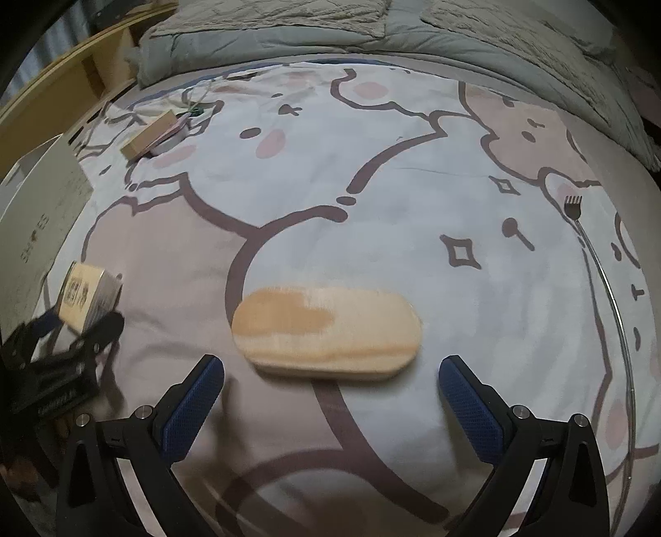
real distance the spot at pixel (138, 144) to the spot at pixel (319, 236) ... 29.3 centimetres.
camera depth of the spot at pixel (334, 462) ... 10.1 centimetres.
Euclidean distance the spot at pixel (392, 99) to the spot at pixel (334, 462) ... 34.9 centimetres.
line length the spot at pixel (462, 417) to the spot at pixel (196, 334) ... 14.2 centimetres.
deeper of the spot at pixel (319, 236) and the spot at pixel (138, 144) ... The spot at pixel (138, 144).
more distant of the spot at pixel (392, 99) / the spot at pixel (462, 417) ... The spot at pixel (392, 99).
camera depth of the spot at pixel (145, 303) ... 14.1 centimetres.
